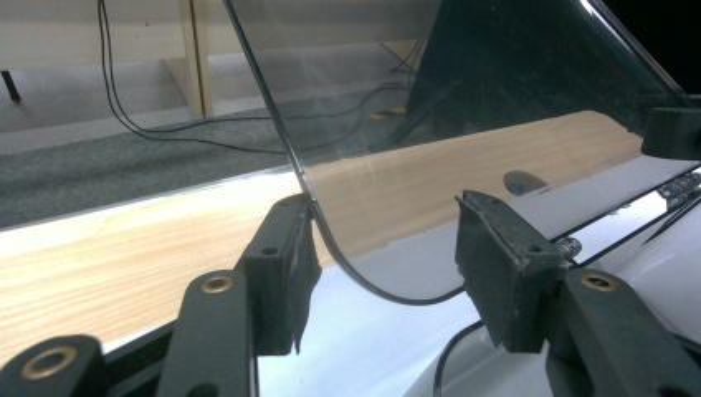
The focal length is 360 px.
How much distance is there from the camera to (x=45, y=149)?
3.609 ft

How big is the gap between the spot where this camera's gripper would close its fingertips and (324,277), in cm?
9.9

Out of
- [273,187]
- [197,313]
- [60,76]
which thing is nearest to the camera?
[197,313]

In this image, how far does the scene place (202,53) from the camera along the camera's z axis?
1188mm

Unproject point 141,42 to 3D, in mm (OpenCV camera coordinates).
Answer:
(-618, -462, 1049)

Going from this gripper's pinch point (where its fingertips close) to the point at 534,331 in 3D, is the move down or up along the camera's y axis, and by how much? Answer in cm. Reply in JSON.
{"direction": "down", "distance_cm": 2.0}

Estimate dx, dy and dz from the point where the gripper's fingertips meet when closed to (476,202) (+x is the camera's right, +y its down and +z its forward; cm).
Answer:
(2.3, -0.6, -1.9)

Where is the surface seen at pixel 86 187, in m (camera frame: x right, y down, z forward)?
(-0.767, -0.032, 1.033)

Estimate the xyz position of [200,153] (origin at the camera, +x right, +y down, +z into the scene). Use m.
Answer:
(-0.512, -0.156, 1.221)

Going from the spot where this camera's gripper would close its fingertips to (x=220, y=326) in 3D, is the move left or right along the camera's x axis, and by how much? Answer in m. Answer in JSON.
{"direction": "left", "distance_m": 0.031}

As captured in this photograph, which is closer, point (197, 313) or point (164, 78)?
point (197, 313)

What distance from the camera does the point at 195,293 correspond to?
67 millimetres

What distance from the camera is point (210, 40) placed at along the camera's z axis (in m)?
1.17

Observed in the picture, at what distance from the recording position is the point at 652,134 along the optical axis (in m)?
0.17

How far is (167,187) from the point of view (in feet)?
3.57

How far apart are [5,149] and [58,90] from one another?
328 millimetres

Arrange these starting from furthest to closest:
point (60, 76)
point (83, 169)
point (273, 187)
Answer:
point (60, 76)
point (83, 169)
point (273, 187)

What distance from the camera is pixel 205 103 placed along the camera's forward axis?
1324mm

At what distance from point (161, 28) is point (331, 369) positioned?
1.20 meters

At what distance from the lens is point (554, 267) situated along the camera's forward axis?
0.07 meters

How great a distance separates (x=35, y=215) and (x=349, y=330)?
3.711ft

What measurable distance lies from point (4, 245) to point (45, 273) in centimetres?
3.4

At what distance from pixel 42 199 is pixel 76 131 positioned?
30.4cm

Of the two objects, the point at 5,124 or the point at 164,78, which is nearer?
the point at 5,124

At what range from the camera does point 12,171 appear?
1.03 metres

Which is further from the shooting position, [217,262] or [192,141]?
[192,141]

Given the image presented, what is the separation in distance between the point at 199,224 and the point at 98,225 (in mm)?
59
